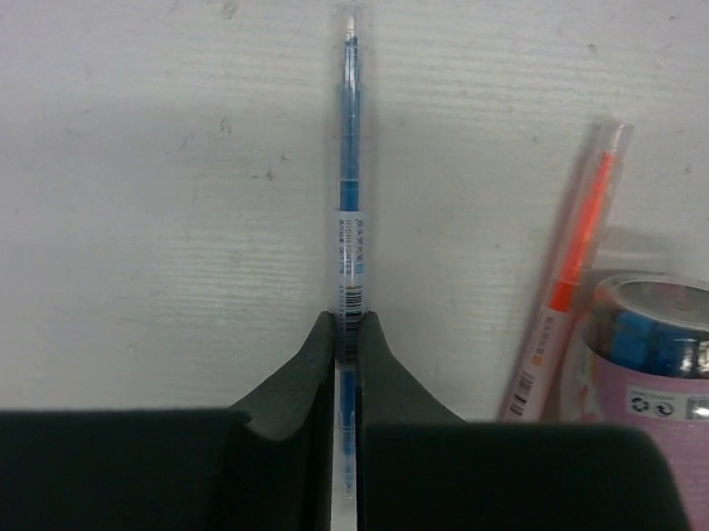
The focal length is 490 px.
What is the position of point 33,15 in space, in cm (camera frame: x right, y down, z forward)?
(-8.8, -6.9, 13.7)

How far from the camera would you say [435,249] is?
0.144 meters

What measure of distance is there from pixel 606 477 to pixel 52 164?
0.533ft

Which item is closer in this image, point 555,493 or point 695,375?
point 555,493

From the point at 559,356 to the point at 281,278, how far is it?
86 mm

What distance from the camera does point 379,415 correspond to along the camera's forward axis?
7.3 centimetres

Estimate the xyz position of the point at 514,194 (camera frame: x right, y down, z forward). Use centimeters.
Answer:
(4.6, -2.0, 13.9)

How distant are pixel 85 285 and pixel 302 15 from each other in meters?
0.104

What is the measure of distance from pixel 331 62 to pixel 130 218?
75 millimetres

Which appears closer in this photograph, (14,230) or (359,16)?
(359,16)

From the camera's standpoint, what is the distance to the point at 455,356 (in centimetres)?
15.2

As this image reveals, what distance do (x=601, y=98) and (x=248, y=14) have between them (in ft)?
0.324

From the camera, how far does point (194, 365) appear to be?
159mm

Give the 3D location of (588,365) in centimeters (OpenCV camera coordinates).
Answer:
(5.9, 2.5, 12.1)

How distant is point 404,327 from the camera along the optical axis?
0.150 m

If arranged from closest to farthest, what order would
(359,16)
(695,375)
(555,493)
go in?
(555,493) < (695,375) < (359,16)

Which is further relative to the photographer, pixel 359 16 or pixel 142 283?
pixel 142 283

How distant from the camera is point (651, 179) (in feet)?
0.444

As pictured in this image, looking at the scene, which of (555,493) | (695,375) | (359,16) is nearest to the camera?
(555,493)

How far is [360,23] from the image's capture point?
0.430 feet

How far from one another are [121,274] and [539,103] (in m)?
0.133

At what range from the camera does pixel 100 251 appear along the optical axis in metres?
0.152

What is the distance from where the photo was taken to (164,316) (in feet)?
0.511
